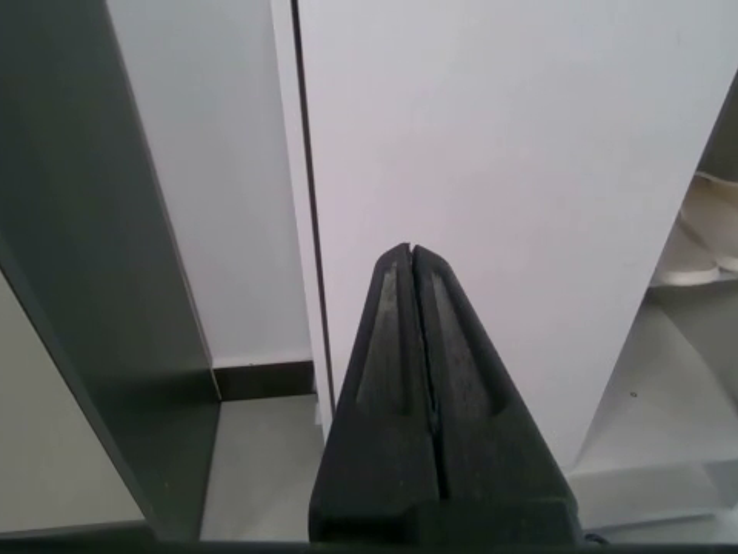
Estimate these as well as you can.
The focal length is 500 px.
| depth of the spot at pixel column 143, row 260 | 17.5 in. |
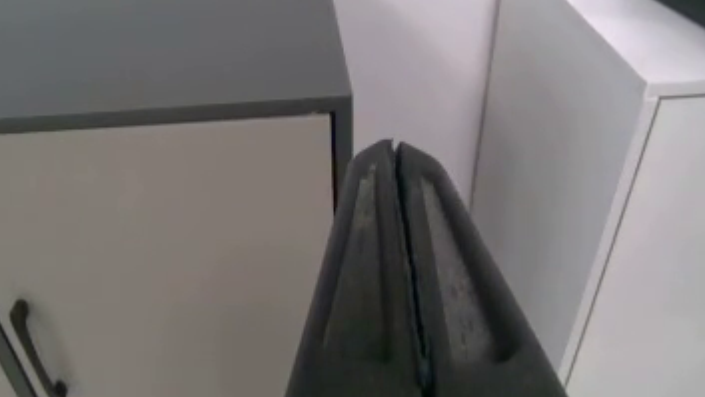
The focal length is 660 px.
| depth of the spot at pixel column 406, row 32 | 22.1 in. |
